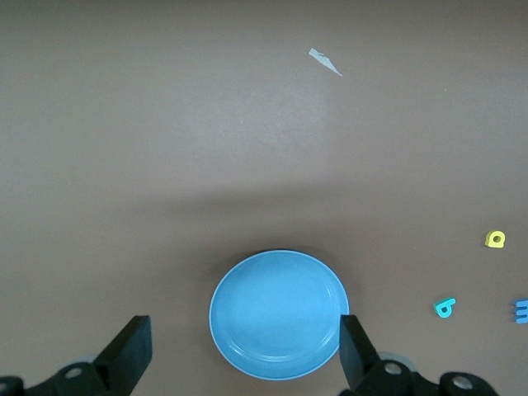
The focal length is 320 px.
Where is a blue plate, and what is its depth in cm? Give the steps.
Location: (279, 304)
Endpoints: (259, 377), (296, 252)
Apparent size = sqrt((296 - 259)^2 + (377 - 252)^2) = 130 px
Actual size: about 19.3 cm
Depth = focal length * actual size / apparent size = 320 * 19.3 / 130 = 47.5 cm
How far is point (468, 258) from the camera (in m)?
0.47
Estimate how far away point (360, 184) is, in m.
0.45
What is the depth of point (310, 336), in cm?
47.3
